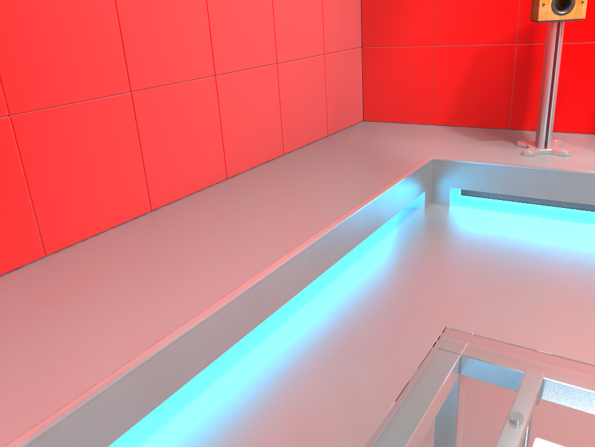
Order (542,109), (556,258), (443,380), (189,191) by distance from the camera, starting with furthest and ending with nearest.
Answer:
(542,109) > (189,191) > (556,258) > (443,380)

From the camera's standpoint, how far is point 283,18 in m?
2.89

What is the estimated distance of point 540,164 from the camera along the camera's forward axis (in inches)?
102

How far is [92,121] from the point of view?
2.01 meters

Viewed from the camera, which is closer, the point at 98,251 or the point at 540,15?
the point at 98,251

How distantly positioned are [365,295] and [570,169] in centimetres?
122

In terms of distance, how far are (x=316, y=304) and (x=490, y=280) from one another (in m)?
0.68

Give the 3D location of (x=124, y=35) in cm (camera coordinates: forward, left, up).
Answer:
(207, 66, 72)

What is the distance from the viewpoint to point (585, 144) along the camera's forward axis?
288cm

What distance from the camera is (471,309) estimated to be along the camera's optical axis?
6.21 feet

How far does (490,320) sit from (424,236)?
29.0 inches

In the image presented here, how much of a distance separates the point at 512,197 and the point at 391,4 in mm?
1493

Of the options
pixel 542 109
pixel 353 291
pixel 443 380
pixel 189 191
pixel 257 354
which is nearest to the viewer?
pixel 443 380

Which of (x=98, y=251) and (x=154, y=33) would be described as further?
(x=154, y=33)

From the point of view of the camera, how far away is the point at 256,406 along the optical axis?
1.50 m

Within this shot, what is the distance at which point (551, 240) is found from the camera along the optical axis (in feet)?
7.80

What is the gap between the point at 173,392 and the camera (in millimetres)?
1414

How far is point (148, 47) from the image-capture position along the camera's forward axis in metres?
2.17

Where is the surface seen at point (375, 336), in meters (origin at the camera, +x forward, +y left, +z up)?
(1.78, -0.26, -0.37)

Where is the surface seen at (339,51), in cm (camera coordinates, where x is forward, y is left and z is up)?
(344, -27, 109)

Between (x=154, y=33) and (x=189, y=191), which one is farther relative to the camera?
(x=189, y=191)

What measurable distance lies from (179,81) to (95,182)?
0.59 metres

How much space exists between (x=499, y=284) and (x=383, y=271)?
0.44 m
